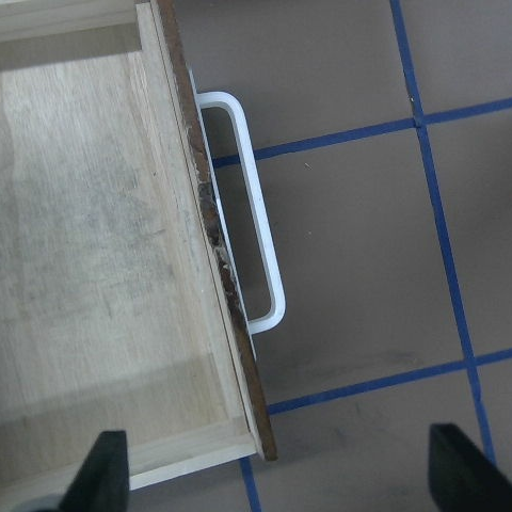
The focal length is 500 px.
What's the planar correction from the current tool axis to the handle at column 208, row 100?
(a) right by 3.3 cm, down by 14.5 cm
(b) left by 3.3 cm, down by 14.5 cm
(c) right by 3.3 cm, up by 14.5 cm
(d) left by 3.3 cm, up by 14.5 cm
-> (d) left by 3.3 cm, up by 14.5 cm
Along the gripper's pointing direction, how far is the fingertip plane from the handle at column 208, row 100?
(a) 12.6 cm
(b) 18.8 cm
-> (b) 18.8 cm
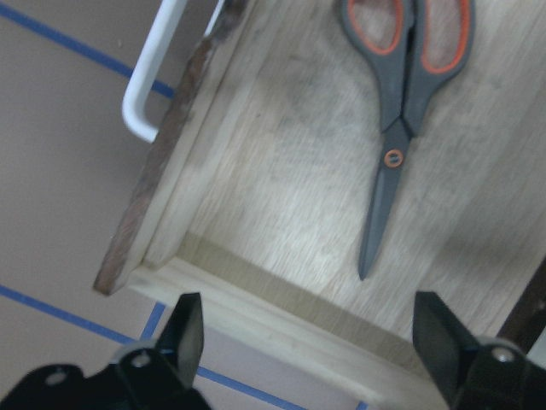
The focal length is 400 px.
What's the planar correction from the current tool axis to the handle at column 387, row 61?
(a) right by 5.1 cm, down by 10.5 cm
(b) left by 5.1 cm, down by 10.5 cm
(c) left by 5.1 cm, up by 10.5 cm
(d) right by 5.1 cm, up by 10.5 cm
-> (d) right by 5.1 cm, up by 10.5 cm
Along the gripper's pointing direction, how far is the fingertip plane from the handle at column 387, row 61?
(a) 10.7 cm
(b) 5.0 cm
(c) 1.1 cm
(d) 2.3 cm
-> (a) 10.7 cm
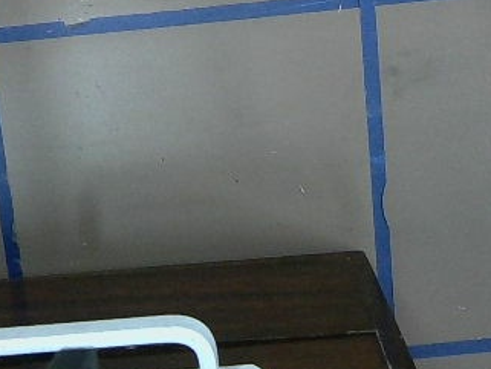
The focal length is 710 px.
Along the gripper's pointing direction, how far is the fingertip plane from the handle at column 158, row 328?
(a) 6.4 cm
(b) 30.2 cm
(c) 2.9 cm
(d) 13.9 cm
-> (d) 13.9 cm
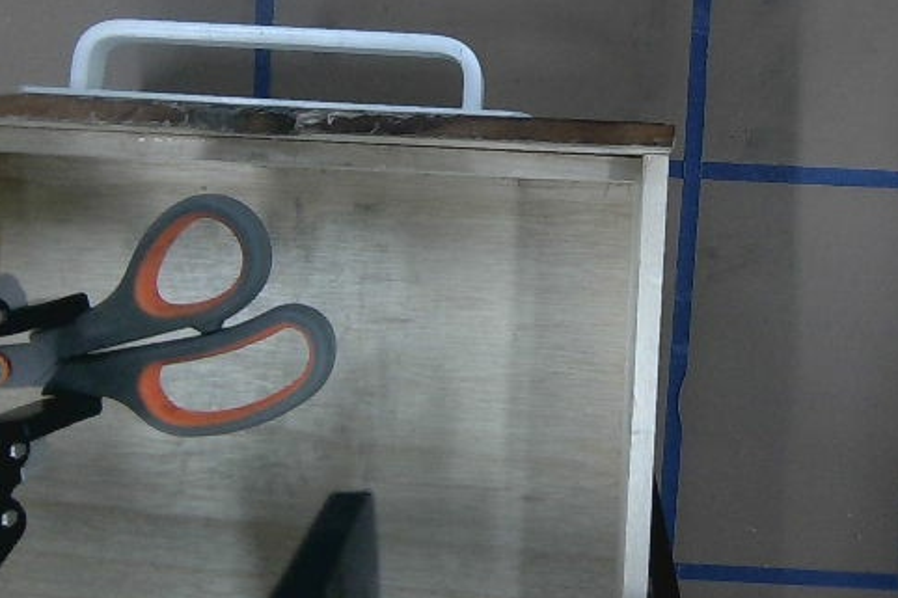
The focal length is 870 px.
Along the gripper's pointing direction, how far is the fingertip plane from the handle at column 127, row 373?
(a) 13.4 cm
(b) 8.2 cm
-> (a) 13.4 cm
